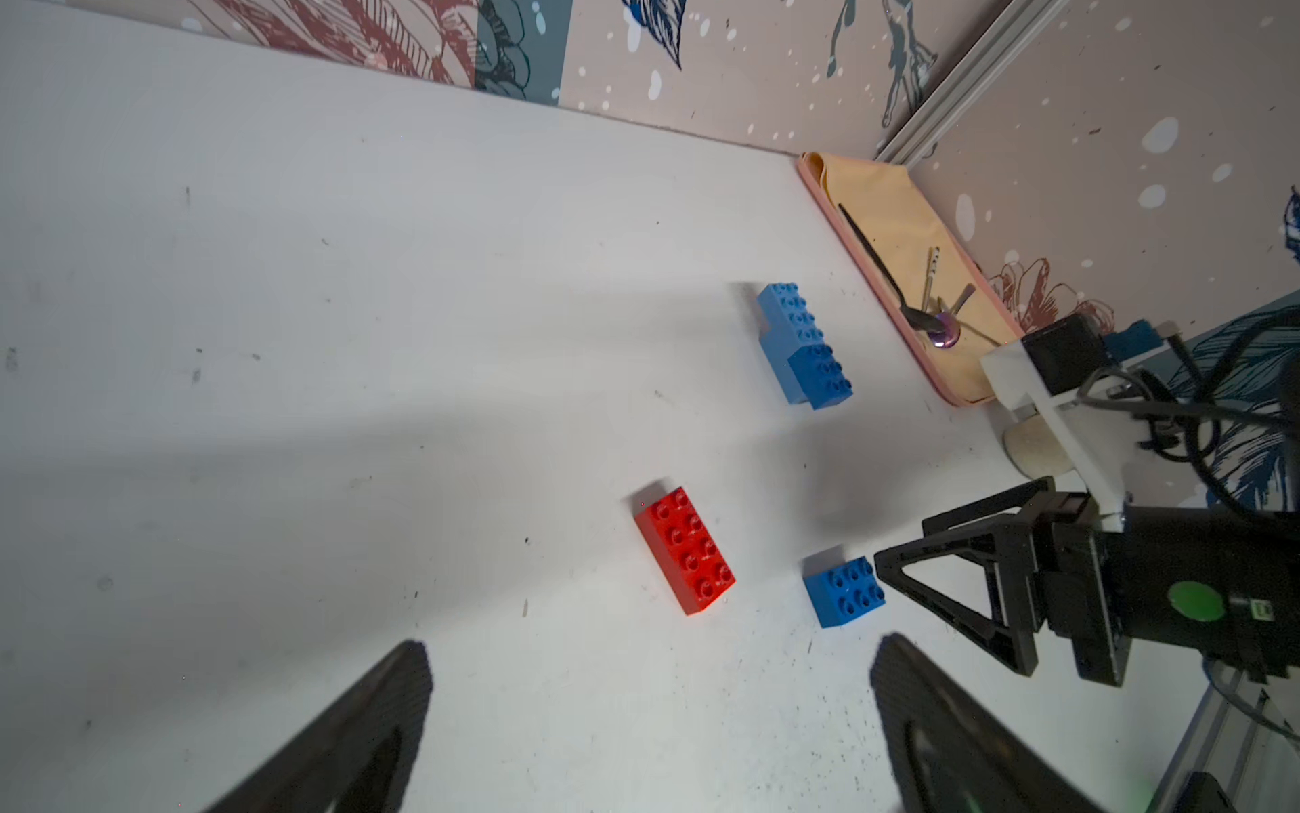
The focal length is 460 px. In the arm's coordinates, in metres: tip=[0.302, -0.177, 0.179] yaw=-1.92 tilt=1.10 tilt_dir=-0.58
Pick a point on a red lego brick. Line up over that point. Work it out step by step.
Red lego brick: pixel (692, 563)
Spot straight below the gripper: (506, 692)
Gap right in the picture ≈ 0.095 m
Gap up in the picture ≈ 0.062 m
Picture right, in the arm's axes = (cos(yaw), sin(yaw)) = (cos(-1.92), sin(-1.92)) = (-0.342, -0.940)
Picture up, in the arm's axes = (-sin(yaw), cos(yaw)) = (0.940, -0.342)
Move = gap right × picture right + gap up × picture up = 0.095 × (-0.342, -0.940) + 0.062 × (0.940, -0.342) = (0.026, -0.111) m
Target = tip + move = (0.302, -0.177) + (0.026, -0.111) = (0.328, -0.288) m
Distance to move = √(0.026² + (-0.111)²) = 0.114 m
Lined up to begin with (within 0.02 m)? 0.114 ≥ 0.02, so no
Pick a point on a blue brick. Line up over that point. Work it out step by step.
Blue brick: pixel (846, 594)
Spot straight below the gripper: (506, 692)
Gap right in the picture ≈ 0.214 m
Gap up in the picture ≈ 0.056 m
Picture right, in the arm's axes = (cos(yaw), sin(yaw)) = (cos(-1.92), sin(-1.92)) = (-0.342, -0.940)
Picture up, in the arm's axes = (-sin(yaw), cos(yaw)) = (0.940, -0.342)
Move = gap right × picture right + gap up × picture up = 0.214 × (-0.342, -0.940) + 0.056 × (0.940, -0.342) = (-0.021, -0.220) m
Target = tip + move = (0.302, -0.177) + (-0.021, -0.220) = (0.281, -0.397) m
Distance to move = √((-0.021)² + (-0.220)²) = 0.221 m
Lined up to begin with (within 0.02 m)? 0.221 ≥ 0.02, so no
